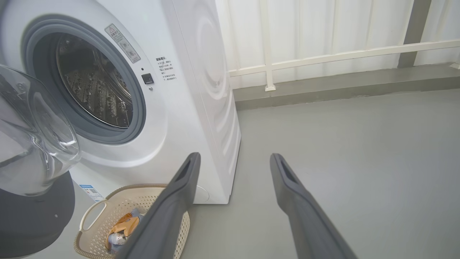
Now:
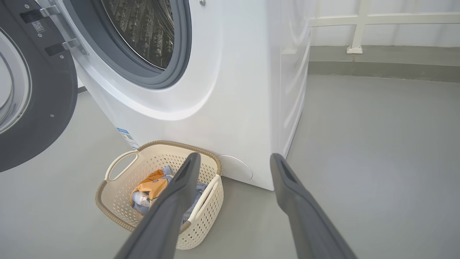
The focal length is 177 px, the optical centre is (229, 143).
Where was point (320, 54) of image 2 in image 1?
[246, 95]
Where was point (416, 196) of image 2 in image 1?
[323, 181]
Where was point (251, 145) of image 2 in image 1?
[202, 171]
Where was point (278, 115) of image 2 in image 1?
[215, 146]
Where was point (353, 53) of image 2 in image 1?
[269, 90]
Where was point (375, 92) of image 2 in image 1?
[290, 116]
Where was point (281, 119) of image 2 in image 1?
[219, 148]
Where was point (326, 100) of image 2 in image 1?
[257, 128]
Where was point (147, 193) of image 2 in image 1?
[122, 232]
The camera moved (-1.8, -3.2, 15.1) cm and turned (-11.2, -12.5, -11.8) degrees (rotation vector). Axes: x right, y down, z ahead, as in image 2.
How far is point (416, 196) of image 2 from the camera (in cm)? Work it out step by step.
Match in image 1: (323, 181)
Lens distortion: too large to triangulate
Estimated depth: about 41.7 cm
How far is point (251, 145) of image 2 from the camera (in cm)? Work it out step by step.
Match in image 1: (202, 171)
Lens distortion: small
Without the rotation = (202, 171) rotated by (11.2, 12.5, 11.8) degrees = (239, 134)
Shift in x = 239 - 251 = -12 px
Pixels from centre = 239 - 229 = 10 px
Depth = (focal length * move right - pixels from centre * move ahead) / shift = (177 * (-1.8) - 10 * 15.1) / (-12) = (-318.6 - 151) / (-12) = -469.6 / (-12) = 39.1 cm
